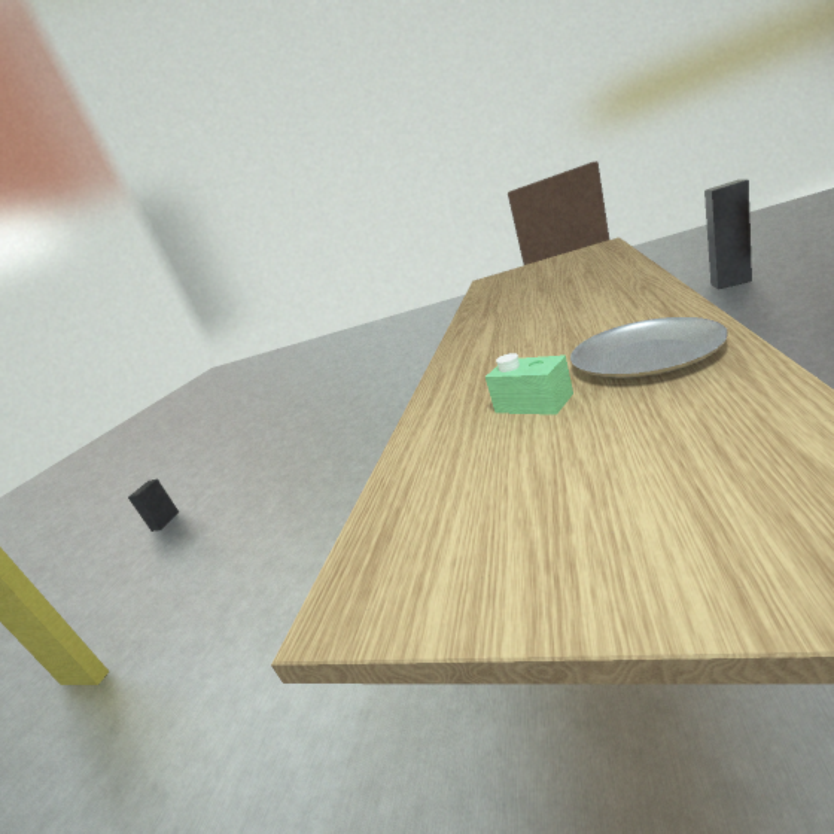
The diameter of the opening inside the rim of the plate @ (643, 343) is 21.3 centimetres.
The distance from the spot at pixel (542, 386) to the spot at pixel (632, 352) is 21.5 centimetres.
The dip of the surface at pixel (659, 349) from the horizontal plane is 0 degrees.
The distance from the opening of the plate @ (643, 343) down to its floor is 2.3 centimetres.
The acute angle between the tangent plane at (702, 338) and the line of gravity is 67 degrees.
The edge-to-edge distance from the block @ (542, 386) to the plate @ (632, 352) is 2.8 centimetres.
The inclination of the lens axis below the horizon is 23 degrees.
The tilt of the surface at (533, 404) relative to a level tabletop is 90 degrees.
